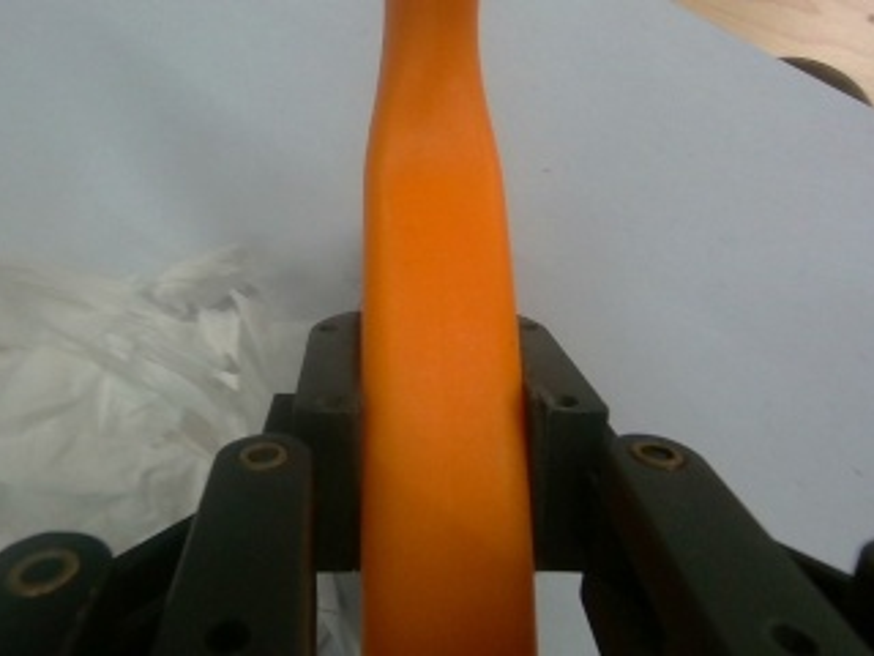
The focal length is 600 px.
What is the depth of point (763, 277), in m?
0.177
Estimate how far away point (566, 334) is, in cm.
16.7
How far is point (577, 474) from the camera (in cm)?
7.7
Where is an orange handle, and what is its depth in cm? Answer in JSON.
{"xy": [446, 474], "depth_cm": 7.8}
